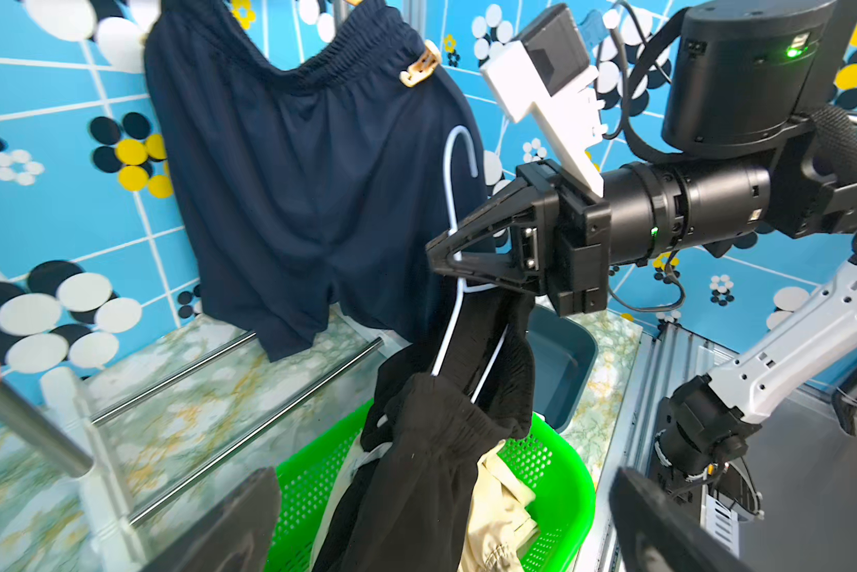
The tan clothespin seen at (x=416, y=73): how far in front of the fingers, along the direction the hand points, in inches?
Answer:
12.3 inches
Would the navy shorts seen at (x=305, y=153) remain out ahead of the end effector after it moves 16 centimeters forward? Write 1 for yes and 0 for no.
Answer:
1
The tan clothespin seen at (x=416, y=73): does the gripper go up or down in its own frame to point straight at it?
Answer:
Up
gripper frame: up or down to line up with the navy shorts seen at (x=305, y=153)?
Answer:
Up
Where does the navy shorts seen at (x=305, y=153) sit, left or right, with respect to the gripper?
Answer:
Left
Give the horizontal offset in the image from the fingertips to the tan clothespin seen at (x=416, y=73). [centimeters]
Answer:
Left: 2.0 centimeters
